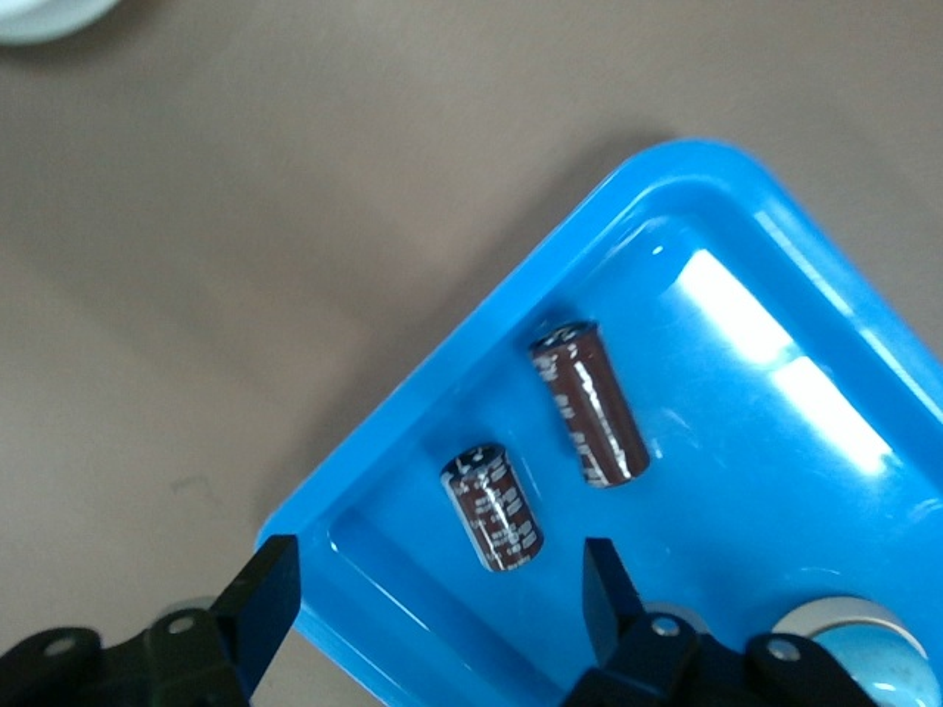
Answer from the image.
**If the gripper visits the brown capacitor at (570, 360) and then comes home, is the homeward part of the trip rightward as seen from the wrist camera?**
no

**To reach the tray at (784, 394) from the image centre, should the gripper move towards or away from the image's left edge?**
away from

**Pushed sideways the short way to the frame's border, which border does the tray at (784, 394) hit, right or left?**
right

